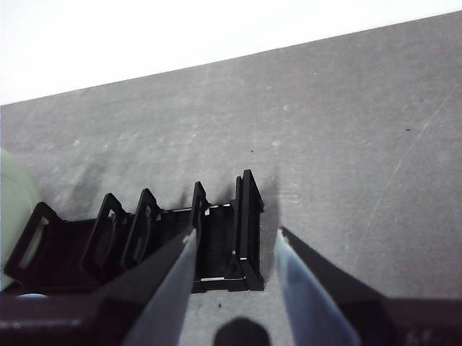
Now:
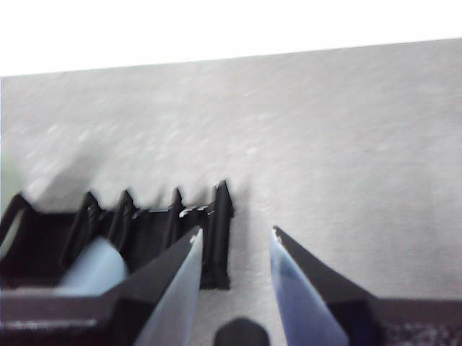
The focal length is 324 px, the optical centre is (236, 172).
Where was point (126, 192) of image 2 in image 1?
[147, 192]
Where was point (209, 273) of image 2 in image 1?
[239, 273]
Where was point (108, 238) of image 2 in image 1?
[129, 240]
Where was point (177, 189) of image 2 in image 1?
[198, 185]
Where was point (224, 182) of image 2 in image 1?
[249, 174]
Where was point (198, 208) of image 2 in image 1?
[223, 204]
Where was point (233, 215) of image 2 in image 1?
[263, 210]
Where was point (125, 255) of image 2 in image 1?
hidden
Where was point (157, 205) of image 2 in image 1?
[181, 204]
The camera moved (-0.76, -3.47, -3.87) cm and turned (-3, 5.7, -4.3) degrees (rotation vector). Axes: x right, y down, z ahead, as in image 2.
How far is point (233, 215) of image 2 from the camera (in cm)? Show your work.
Match in image 1: (263, 210)
Lens distortion: small
Without the rotation = (263, 210) rotated by (3, -5.7, 4.3) degrees = (228, 194)
Disparity in y = 194 - 215 = -21 px
Pixels from centre = 194 - 172 = 22 px
Depth = (focal length * move down - pixels from centre * move ahead) / disparity = (324 * (-3.47) - 22 * (-3.87)) / (-21) = (-1124.28 - (-85.14)) / (-21) = -1039.14 / (-21) = 49.5 cm
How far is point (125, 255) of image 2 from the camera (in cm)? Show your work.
Match in image 1: hidden, so can't triangulate
Estimated depth ~ 44.4 cm
